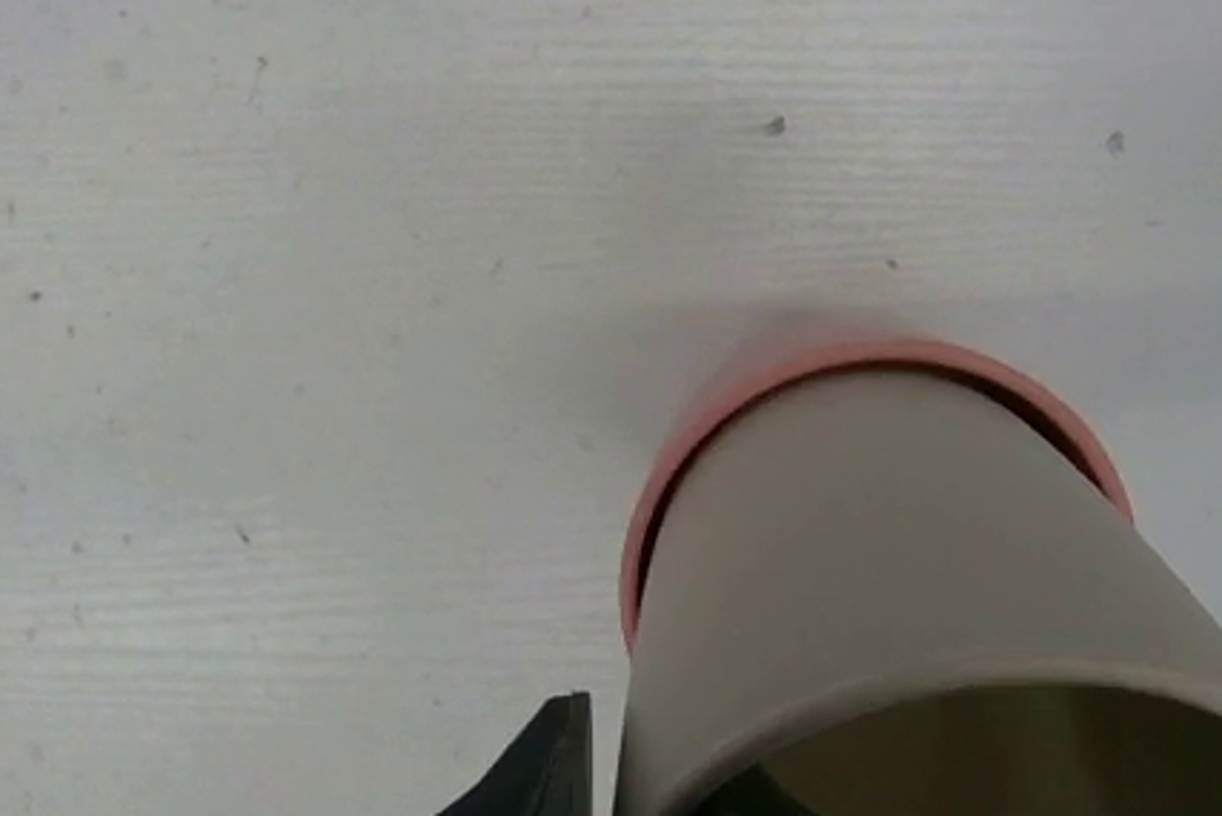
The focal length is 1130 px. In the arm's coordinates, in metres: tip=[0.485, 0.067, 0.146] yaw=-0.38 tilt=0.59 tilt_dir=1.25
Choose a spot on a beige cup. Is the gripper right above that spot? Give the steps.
Beige cup: pixel (934, 628)
Going straight down, the gripper lands at: (630, 691)
Error right in the image ≈ 0.030 m
Error up in the image ≈ 0.024 m
Image right, in the arm's axes = (cos(yaw), sin(yaw)) = (cos(-0.38), sin(-0.38)) = (0.929, -0.371)
Image up, in the arm's axes = (-sin(yaw), cos(yaw)) = (0.371, 0.929)
Move = error right · image right + error up · image up = 0.030 · (0.929, -0.371) + 0.024 · (0.371, 0.929) = (0.037, 0.011) m
Target = tip + move = (0.485, 0.067) + (0.037, 0.011) = (0.522, 0.078) m
Distance to move = √(0.037² + 0.011²) = 0.039 m
Lined up (within 0.02 m)? 0.039 ≥ 0.02, so no
